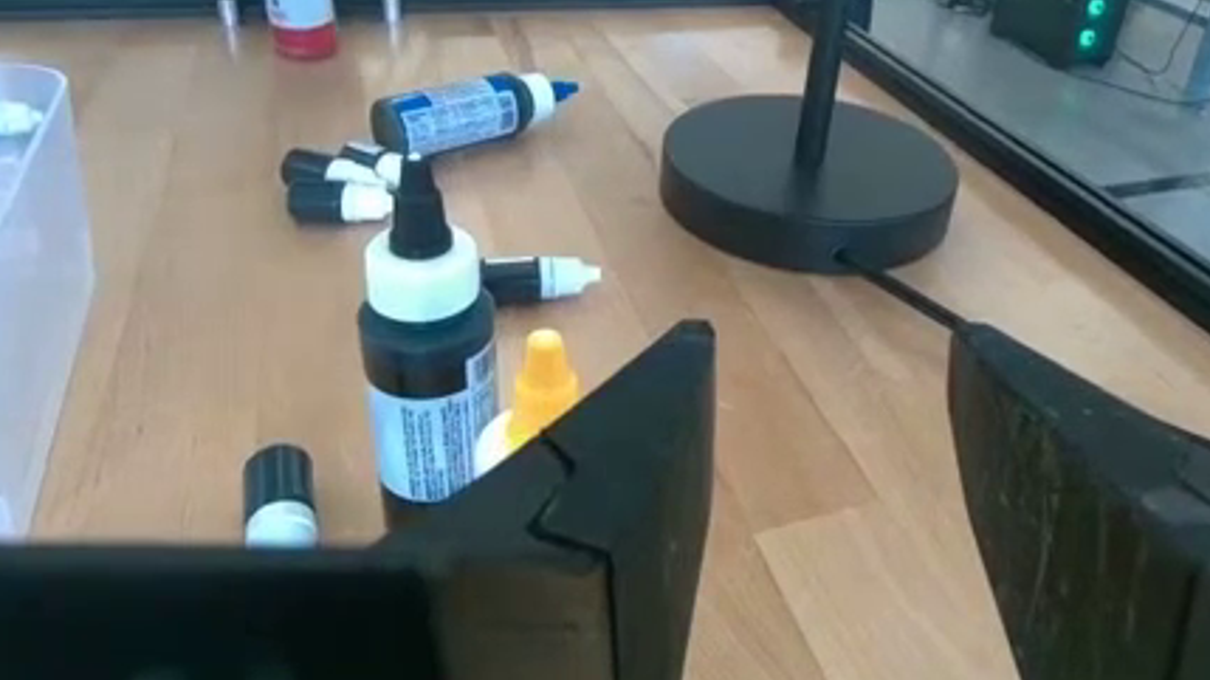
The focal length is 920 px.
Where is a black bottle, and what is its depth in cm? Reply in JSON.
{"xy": [424, 311], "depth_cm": 22.5}
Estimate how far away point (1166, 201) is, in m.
2.67
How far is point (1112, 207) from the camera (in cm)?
47.6
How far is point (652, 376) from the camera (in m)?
0.09
